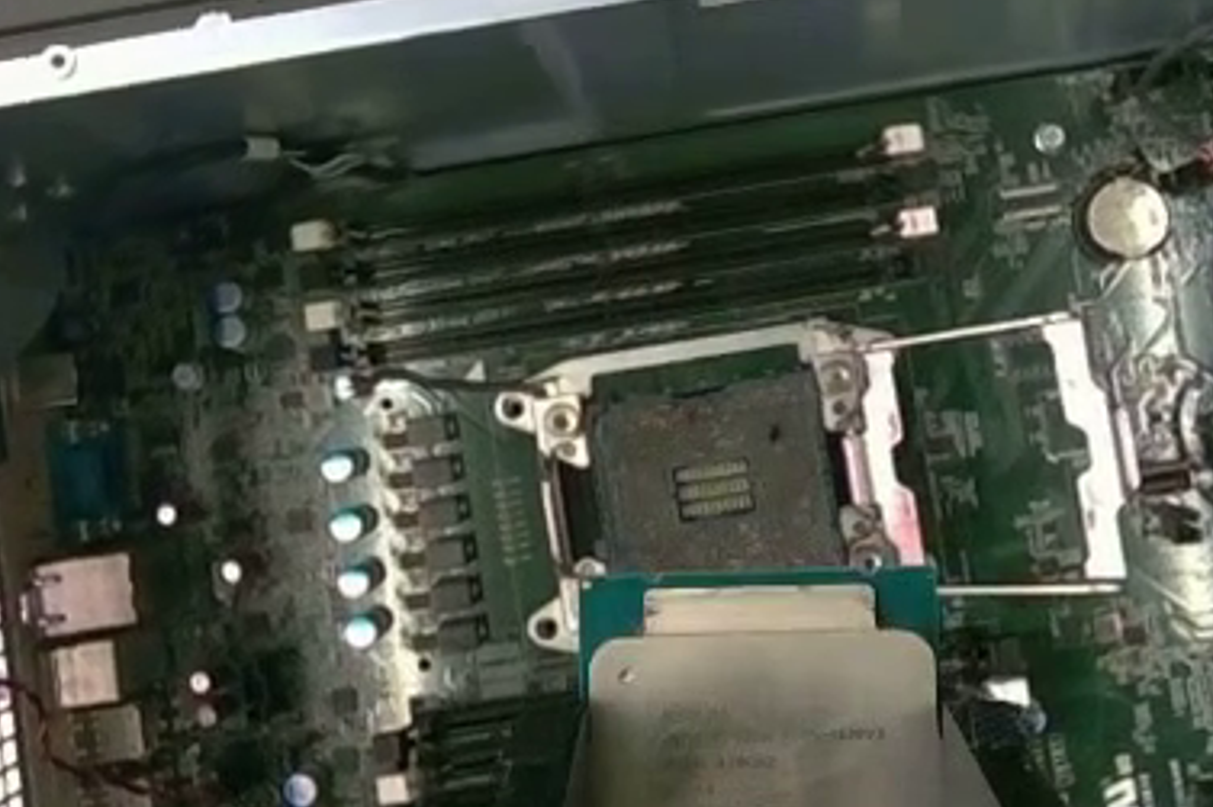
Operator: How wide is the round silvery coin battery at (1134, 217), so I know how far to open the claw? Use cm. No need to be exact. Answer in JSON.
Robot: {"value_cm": 2}
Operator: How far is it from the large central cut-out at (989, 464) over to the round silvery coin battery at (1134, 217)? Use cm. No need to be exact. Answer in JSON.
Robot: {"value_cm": 7}
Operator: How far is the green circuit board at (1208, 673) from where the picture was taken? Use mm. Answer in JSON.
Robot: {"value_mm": 316}
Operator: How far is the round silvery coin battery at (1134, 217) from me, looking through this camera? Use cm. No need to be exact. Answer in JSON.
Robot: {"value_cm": 32}
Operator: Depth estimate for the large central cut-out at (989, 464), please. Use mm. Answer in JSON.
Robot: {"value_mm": 321}
